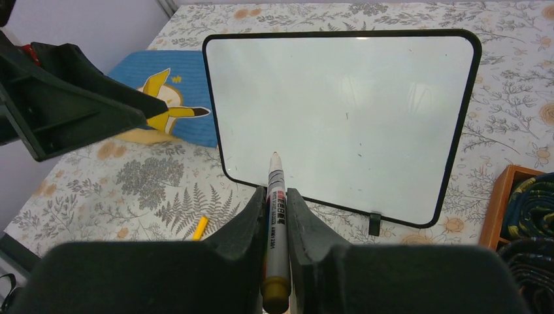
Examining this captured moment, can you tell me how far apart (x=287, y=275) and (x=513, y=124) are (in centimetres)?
43.7

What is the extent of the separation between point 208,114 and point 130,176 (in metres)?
0.192

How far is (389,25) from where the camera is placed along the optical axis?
0.538 meters

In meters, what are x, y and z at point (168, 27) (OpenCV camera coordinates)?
(-0.310, -0.367, 0.779)

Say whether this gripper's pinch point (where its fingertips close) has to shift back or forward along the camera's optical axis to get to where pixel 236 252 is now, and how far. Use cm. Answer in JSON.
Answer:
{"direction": "back", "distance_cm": 8.0}

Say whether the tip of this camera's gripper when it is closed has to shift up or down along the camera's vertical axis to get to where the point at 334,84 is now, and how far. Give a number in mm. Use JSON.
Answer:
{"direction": "up", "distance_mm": 98}

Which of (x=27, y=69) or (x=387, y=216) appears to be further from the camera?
(x=387, y=216)

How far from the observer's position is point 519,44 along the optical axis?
17.19 inches

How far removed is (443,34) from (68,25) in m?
0.759

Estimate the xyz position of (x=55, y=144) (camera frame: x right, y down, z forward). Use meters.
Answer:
(-0.187, -0.013, 0.233)

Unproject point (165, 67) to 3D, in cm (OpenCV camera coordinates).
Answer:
(-27.2, -22.1, 67.1)

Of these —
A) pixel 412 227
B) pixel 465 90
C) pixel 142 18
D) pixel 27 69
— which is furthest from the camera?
pixel 142 18

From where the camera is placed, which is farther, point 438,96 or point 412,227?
point 412,227

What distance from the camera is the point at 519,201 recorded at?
11.25 inches

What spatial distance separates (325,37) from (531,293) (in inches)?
12.47

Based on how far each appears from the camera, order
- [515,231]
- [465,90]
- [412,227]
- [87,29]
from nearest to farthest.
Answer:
[465,90] → [515,231] → [412,227] → [87,29]

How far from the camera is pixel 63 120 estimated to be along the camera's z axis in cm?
22.8

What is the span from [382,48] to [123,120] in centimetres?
24.1

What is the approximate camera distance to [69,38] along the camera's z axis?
639 millimetres

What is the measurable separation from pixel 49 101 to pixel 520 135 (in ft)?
1.723

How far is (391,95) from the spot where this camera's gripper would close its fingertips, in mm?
187

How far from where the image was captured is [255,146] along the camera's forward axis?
1.274 ft

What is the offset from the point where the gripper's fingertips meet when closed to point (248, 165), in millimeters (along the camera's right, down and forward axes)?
(-44, -11, 261)

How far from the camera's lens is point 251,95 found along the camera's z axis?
0.354 m

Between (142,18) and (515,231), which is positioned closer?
(515,231)

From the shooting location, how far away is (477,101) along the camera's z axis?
411 millimetres

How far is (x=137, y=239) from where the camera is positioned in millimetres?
467
